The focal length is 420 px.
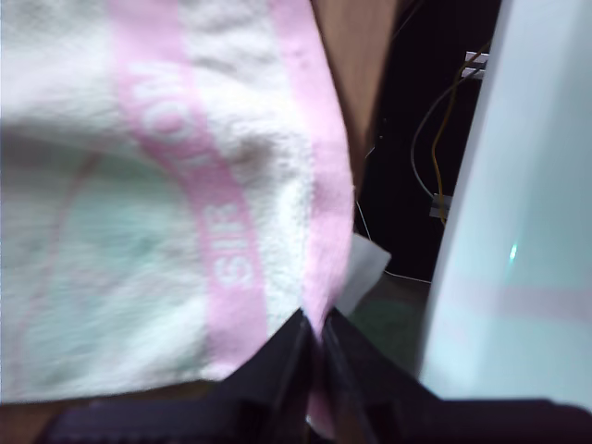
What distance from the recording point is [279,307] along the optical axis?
0.164 m

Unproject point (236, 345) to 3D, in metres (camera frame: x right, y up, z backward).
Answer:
(-0.027, -0.048, -0.169)

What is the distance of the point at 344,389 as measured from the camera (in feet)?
0.299

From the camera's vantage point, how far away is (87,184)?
164 millimetres

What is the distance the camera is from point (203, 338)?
6.63 inches

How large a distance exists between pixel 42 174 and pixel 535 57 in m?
0.181

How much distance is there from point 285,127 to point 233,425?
4.39 inches

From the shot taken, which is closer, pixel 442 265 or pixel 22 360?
pixel 442 265

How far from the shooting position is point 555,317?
0.145 meters

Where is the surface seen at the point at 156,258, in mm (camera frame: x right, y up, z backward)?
(-59, -13, -169)

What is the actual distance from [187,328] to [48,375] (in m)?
0.069

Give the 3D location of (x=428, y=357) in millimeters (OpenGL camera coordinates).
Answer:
(48, -50, -160)

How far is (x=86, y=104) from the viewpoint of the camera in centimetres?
14.8

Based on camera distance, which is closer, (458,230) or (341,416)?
(341,416)

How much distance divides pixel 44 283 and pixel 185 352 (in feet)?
0.215

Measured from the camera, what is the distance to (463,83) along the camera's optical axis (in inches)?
27.47

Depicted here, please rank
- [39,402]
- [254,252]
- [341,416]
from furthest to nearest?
1. [39,402]
2. [254,252]
3. [341,416]

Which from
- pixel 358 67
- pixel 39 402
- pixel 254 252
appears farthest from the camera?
pixel 39 402

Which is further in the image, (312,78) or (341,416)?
(312,78)

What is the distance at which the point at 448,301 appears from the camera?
0.153 metres

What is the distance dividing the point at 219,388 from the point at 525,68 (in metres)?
0.131

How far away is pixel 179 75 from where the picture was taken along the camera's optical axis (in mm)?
151

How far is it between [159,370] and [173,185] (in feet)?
0.251
